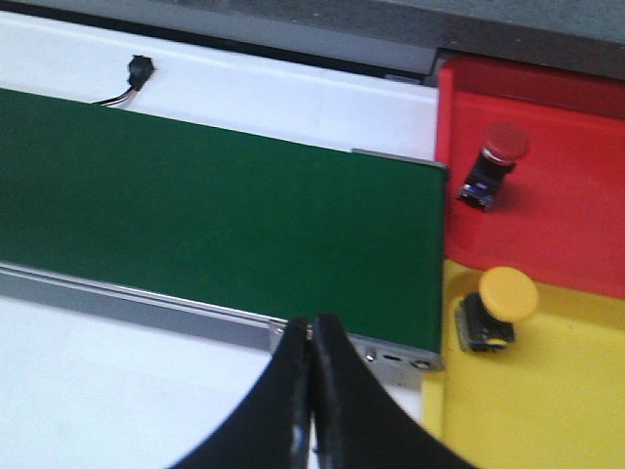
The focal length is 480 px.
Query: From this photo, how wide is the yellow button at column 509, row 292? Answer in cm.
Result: Something like 3.7cm.
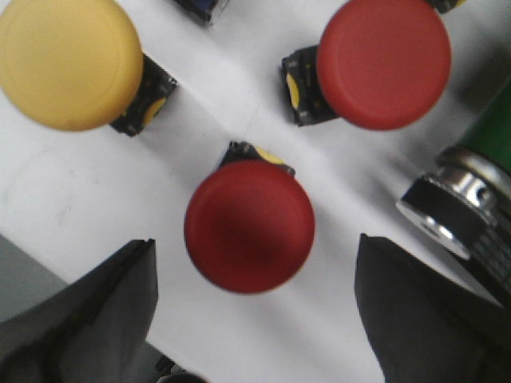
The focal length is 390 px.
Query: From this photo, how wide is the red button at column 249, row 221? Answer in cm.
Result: Something like 3.8cm.
